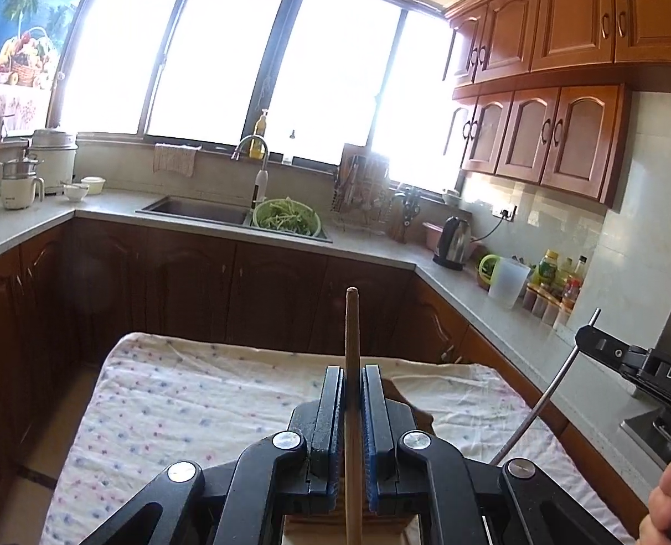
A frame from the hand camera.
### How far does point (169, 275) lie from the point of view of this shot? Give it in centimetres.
120.3

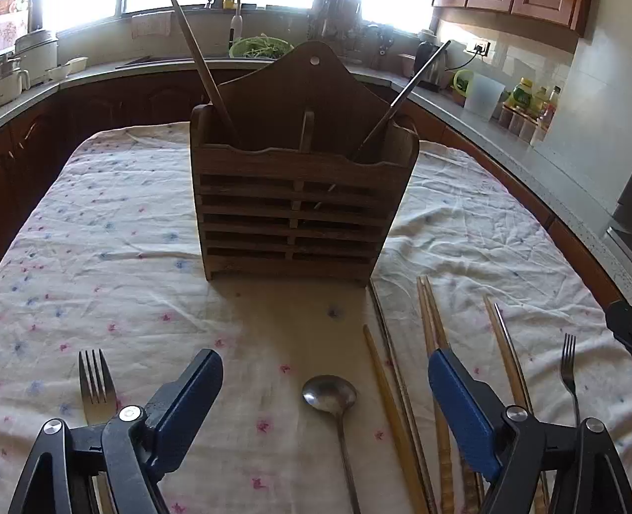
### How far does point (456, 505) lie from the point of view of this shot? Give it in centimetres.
13.2

